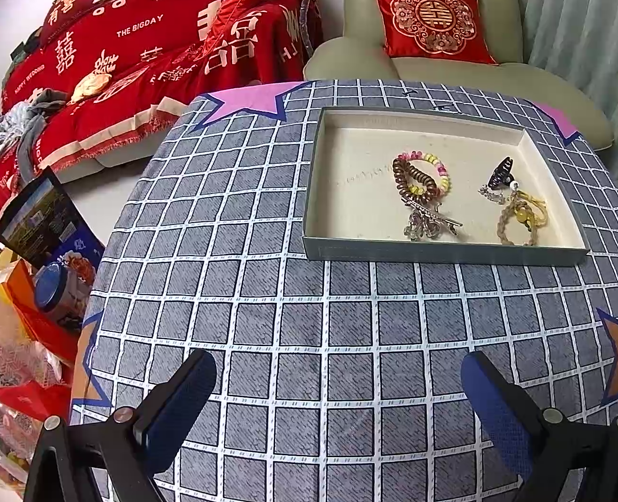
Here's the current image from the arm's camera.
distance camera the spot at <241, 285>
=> 256 millimeters
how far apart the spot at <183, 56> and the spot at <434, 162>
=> 1131 millimeters
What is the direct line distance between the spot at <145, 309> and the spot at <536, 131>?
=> 612 millimeters
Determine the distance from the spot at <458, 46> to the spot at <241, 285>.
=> 1036 millimeters
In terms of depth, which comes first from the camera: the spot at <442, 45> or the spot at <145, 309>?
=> the spot at <145, 309>
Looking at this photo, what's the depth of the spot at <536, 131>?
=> 359 millimeters
